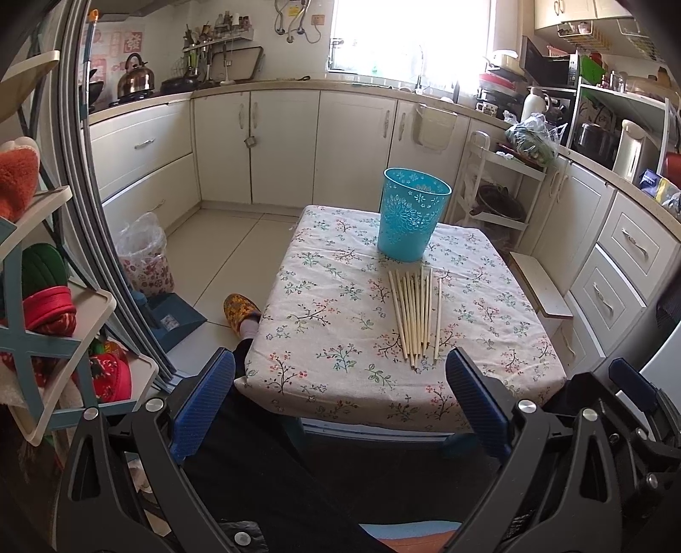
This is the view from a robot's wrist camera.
Distance from the blue basket located at (411, 215) to the cloth-covered worktop located at (324, 340)? Report lengths in m. 0.261 m
Could you check which is nearer to the camera, the cloth-covered worktop located at (324, 340) or the chopsticks located at (415, 315)? the cloth-covered worktop
Compare pixel (229, 295) with pixel (394, 170): which one is closer to the camera? pixel (394, 170)
What distance is the blue basket located at (411, 215) from the camera at? Report lengths in m. 0.439 m
Tell me the distance from the viewpoint to pixel (137, 206). Report lengths in m. 0.909 m
how far pixel (229, 295) from the chopsticks located at (415, 315)
Report lengths in m. 0.715 m
